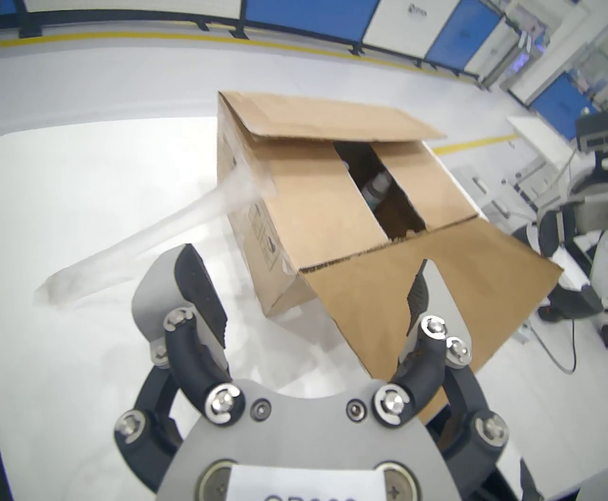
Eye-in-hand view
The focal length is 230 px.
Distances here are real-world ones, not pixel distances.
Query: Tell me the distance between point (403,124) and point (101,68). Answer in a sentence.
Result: The Euclidean distance from point (403,124) to point (101,68) measures 1871 mm.
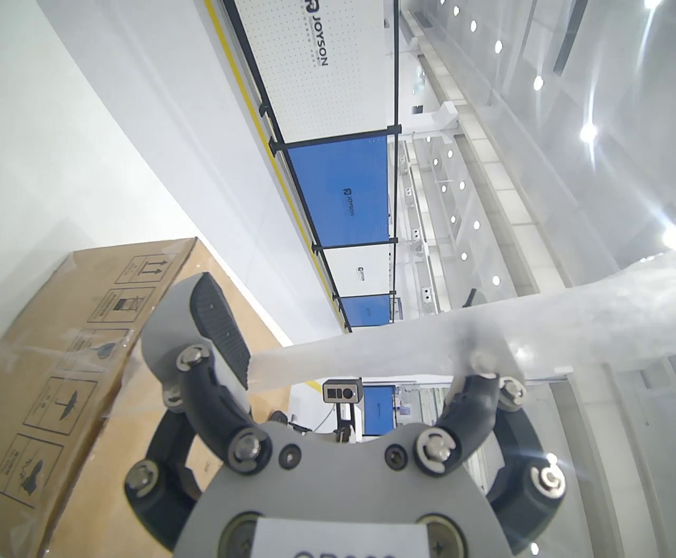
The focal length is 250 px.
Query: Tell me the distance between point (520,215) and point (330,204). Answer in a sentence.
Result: The Euclidean distance from point (520,215) to point (330,204) measures 4169 mm.
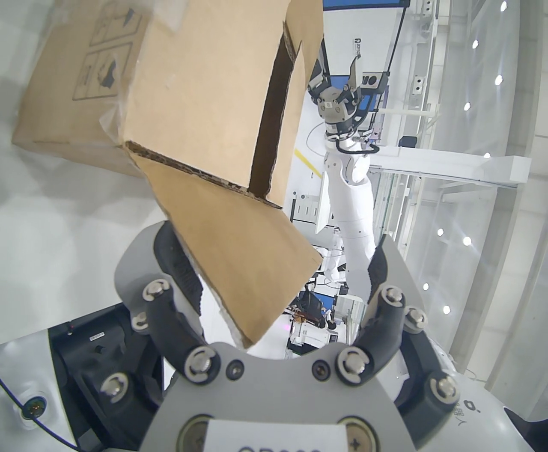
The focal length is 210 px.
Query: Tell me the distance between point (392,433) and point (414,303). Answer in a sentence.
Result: The Euclidean distance from point (392,433) to point (414,303) measures 48 mm.
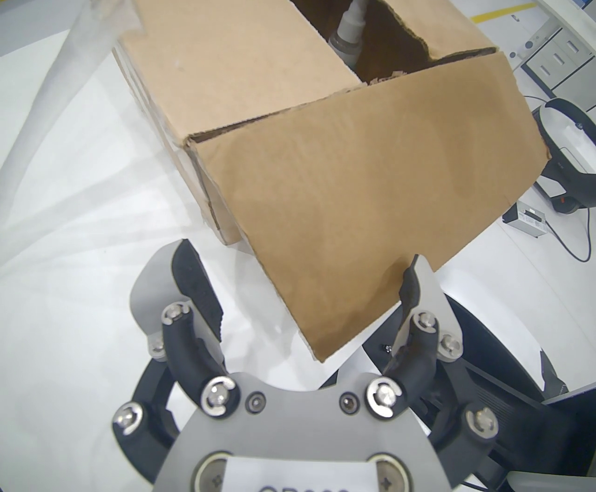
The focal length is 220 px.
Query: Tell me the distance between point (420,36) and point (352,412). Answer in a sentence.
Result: The Euclidean distance from point (420,36) to point (352,412) measures 233 mm.
